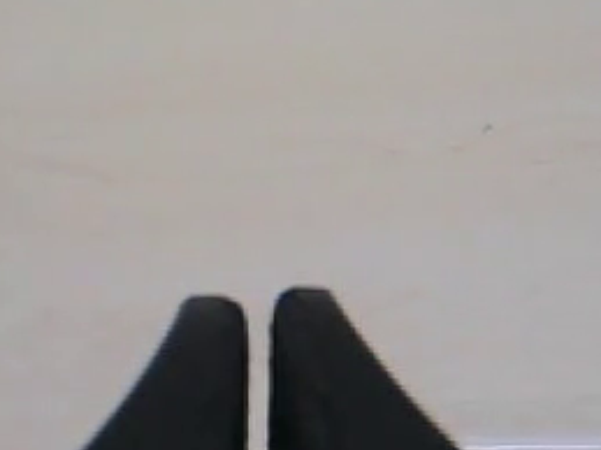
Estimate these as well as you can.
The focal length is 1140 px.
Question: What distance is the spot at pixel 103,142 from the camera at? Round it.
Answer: About 50 cm.

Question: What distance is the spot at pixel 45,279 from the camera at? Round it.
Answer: About 48 cm.

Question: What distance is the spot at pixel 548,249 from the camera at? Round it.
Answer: About 43 cm.

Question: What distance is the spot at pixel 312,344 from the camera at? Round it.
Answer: About 10 cm.

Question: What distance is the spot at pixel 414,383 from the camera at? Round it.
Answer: About 42 cm.

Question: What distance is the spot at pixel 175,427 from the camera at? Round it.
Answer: About 9 cm.

